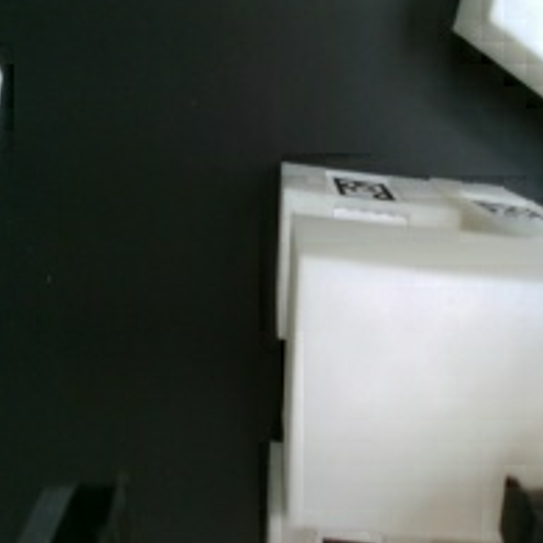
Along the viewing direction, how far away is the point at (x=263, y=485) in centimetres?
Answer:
Somewhere near 19.4 cm.
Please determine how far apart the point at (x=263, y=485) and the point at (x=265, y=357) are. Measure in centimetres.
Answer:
Somewhere around 3.3 cm.
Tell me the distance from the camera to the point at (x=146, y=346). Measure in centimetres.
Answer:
The camera is 18.5 cm from the point at (x=146, y=346).
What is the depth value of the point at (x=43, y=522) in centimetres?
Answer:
That's 7.4 cm.
